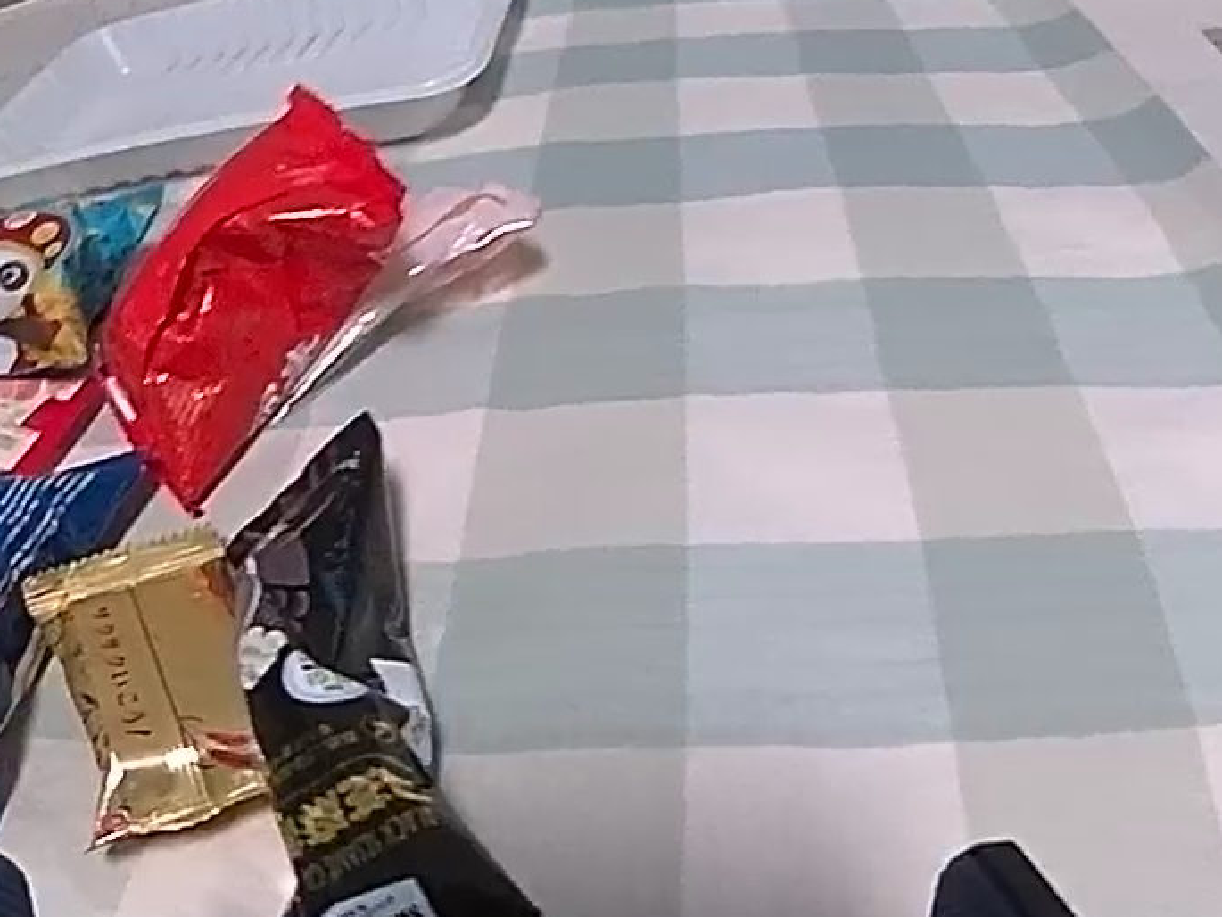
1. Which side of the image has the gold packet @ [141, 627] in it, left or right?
Left.
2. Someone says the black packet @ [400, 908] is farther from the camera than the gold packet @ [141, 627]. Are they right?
No.
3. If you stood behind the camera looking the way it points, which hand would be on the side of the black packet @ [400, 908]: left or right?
Left.
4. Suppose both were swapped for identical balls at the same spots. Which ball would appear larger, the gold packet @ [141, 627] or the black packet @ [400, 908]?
The black packet.
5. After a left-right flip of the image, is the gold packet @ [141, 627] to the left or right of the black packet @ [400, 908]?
Right.
